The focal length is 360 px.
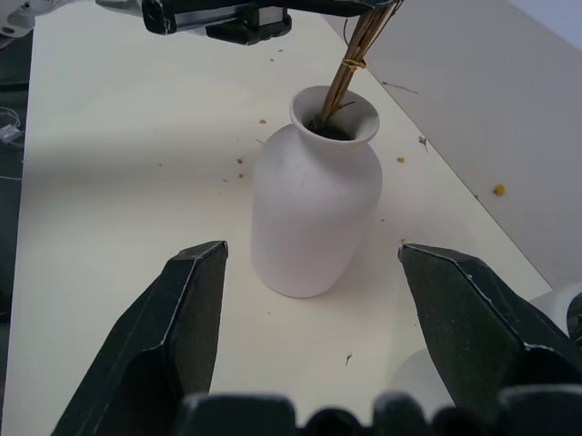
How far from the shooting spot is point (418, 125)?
42.4cm

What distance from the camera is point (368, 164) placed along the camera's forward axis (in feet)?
0.63

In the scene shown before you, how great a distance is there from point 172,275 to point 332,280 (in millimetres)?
191

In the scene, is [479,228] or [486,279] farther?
[479,228]

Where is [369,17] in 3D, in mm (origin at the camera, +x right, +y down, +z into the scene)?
(32, -79, 140)

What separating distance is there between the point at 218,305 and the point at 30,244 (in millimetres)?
236

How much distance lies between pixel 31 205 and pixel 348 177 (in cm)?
25.0

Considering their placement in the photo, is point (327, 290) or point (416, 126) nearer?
point (327, 290)

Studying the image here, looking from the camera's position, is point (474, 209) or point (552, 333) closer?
point (552, 333)

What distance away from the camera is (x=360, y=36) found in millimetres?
147

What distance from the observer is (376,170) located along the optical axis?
0.20m

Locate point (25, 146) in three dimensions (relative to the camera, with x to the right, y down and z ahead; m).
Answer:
(-0.229, -0.062, 0.309)

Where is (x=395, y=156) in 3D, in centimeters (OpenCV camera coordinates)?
(11.5, -6.6, 38.3)

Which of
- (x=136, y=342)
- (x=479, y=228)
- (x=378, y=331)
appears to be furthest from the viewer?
(x=479, y=228)

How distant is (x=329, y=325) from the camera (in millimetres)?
260

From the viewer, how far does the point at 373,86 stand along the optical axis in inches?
17.83

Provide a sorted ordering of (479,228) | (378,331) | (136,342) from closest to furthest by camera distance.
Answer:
(136,342)
(378,331)
(479,228)

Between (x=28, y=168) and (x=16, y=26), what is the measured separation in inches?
4.93

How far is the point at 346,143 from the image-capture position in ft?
0.56

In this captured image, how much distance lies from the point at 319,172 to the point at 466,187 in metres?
0.26

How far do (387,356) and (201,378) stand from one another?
0.693 feet

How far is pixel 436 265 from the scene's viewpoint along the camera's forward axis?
0.08 m

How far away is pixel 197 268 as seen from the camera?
7.6 centimetres
